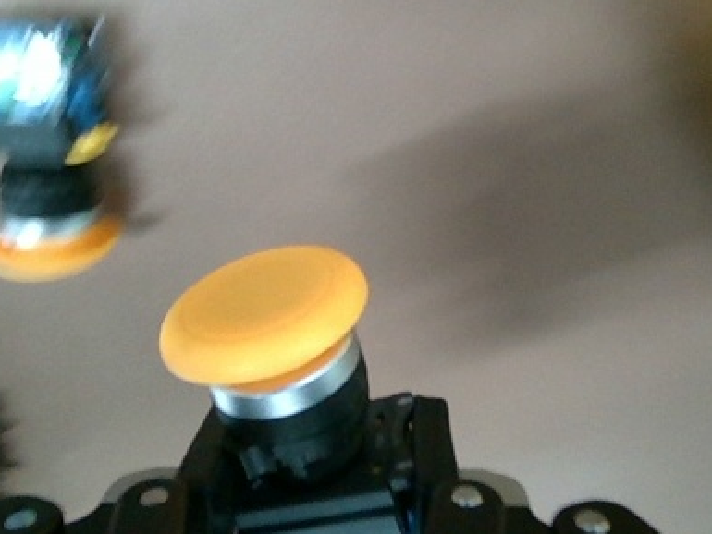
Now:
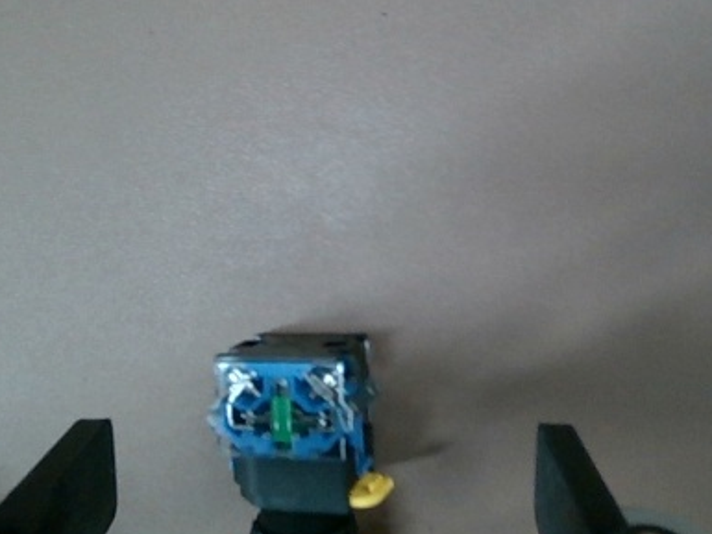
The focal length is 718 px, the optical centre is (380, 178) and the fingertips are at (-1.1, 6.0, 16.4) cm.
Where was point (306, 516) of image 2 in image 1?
[38, 165]
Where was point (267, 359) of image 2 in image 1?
out of view
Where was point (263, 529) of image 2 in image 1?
[8, 172]
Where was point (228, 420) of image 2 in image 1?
out of view
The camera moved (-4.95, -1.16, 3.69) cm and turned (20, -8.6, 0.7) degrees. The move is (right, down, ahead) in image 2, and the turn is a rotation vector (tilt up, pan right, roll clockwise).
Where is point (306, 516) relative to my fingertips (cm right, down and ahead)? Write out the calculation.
In image 1: (38, 165)
Lens distortion: small
With the camera's turn undone = (38, 165) rotated by (-20, 8.6, -0.7) degrees = (150, 422)
Shift in x = 150 − 306 = -156 px
Pixels from centre = 150 − 380 = -230 px
Depth = (focal length × move right − pixels from centre × move ahead) ÷ shift = (718 × (-4.95) − (-230) × 3.69) ÷ (-156) = (-3554.1 − (-848.7)) ÷ (-156) = -2705.4 ÷ (-156) = 17.3 cm
Right of the camera = (x − centre x) × depth ÷ focal length = (306 − 380) × 17.3 ÷ 718 = -1.8 cm
Down from the camera = (y − centre y) × depth ÷ focal length = (516 − 178) × 17.3 ÷ 718 = 8.1 cm
Offset = (right, down, depth) − fingertips = (-1.8, 8.1, 17.3) − (-1.1, 6.0, 16.4) = (-0.7, 2.1, 0.9) cm
If I closed now, would that point be between the fingertips? no
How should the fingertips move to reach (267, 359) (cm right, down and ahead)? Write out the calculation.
In image 1: out of view, so can't triangulate
Estimated depth ≈ 17.6 cm
Right of the camera = (x − centre x) × depth ÷ focal length = (267 − 380) × 17.6 ÷ 718 = -2.8 cm
Down from the camera = (y − centre y) × depth ÷ focal length = (359 − 178) × 17.6 ÷ 718 = 4.4 cm
Offset = (right, down, depth) − fingertips = (-2.8, 4.4, 17.6) − (-1.1, 6.0, 16.4) = (-1.7, -1.6, 1.2) cm
If I closed now, would that point be between the fingertips? maybe
